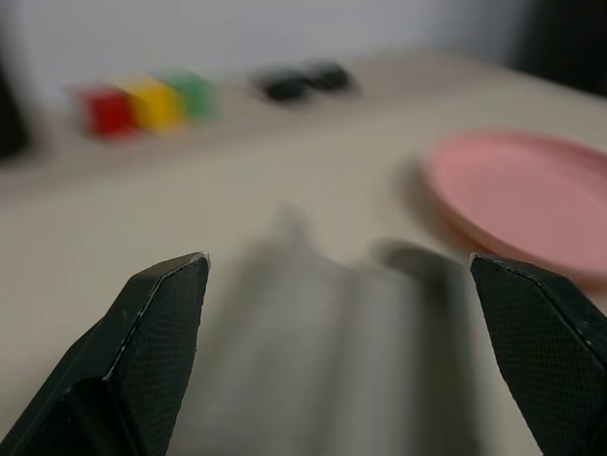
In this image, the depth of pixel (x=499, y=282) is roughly nine centimetres.
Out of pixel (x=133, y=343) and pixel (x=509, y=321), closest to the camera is pixel (x=133, y=343).
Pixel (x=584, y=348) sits six centimetres from the camera.
